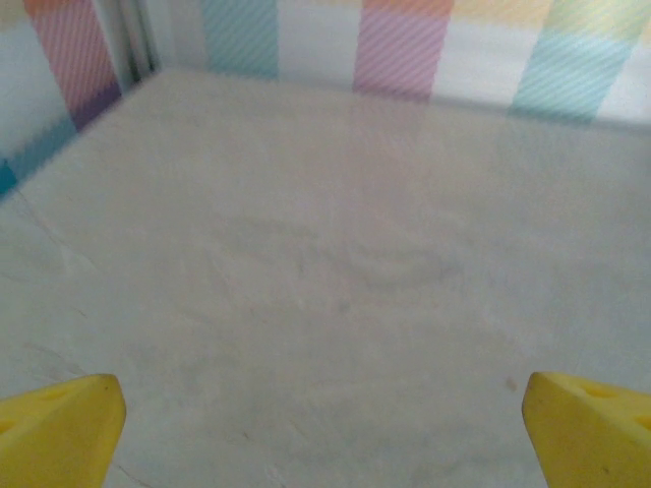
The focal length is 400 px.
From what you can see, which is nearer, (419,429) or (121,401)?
(121,401)

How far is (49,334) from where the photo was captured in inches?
8.48

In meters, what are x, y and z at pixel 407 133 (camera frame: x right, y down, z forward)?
(0.084, -0.107, 0.383)

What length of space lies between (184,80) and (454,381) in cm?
40.8

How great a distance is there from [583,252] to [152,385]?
11.39 inches

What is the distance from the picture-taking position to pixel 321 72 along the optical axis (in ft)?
1.482

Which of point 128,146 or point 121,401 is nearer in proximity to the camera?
point 121,401

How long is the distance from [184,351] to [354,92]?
14.09 inches

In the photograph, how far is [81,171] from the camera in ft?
1.041

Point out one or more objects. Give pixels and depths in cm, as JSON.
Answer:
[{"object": "plaid wall", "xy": [407, 41], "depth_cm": 41.2}, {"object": "bare table", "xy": [326, 254], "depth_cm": 26.7}]

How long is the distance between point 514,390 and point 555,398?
5.60 inches

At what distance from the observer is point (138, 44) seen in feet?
1.497

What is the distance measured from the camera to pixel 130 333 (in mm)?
218

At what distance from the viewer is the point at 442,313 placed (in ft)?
0.780

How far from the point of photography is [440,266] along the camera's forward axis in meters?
0.265

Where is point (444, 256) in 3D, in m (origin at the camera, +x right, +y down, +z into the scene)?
(0.084, 0.008, 0.271)

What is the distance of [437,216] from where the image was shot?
300 millimetres

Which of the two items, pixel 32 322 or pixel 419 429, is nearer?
pixel 419 429
